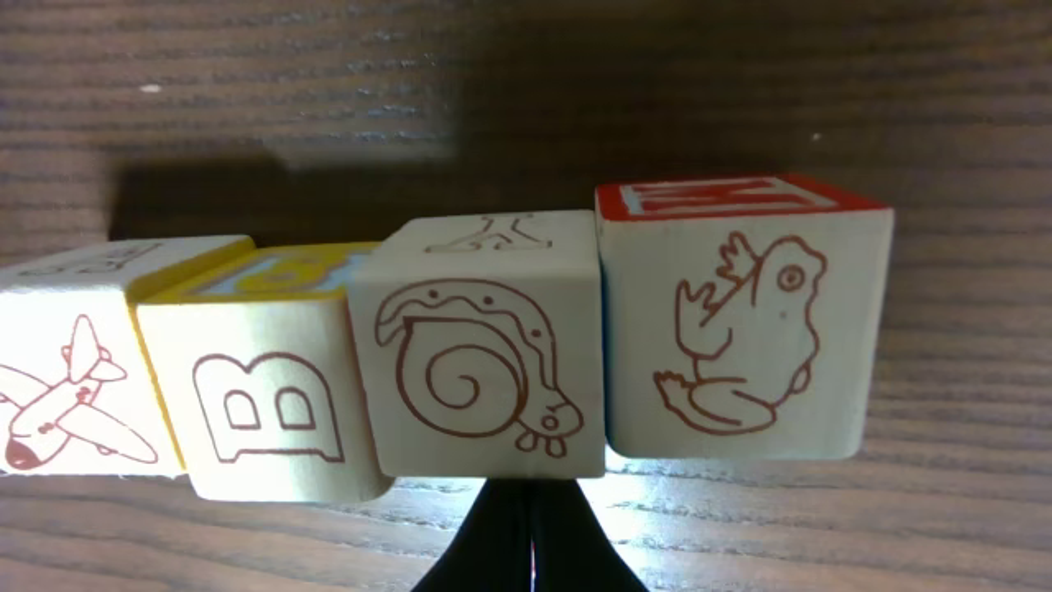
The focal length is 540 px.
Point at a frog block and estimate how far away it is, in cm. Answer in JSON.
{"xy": [748, 329], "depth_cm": 5.8}
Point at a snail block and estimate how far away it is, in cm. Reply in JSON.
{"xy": [485, 356], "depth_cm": 6.2}
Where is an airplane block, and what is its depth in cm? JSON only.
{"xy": [74, 395], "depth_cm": 7.2}
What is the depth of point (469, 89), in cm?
8.3
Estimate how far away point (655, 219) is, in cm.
5.7
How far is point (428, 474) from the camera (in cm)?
6.9
